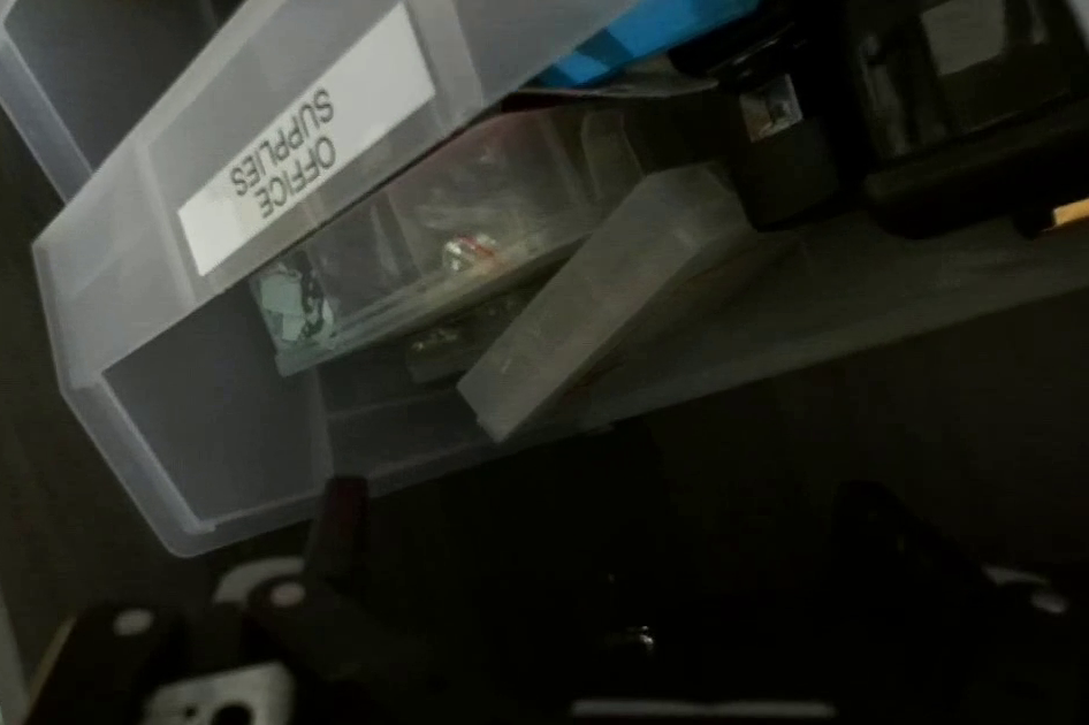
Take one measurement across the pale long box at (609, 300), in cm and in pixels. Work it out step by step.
Actual span ≈ 9.9 cm
Opposite edges: (474, 412), (736, 197)
Apparent span = sqrt((736 - 474)^2 + (412 - 197)^2) = 339 px
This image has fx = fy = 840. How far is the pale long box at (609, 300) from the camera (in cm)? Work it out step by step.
Distance = focal length * actual span / apparent span = 840 * 9.9 / 339 = 24.5 cm
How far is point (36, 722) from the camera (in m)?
0.088
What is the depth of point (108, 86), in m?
0.297
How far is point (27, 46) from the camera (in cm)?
28.2
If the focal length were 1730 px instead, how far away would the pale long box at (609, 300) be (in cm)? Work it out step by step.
Distance = focal length * actual span / apparent span = 1730 * 9.9 / 339 = 50.5 cm
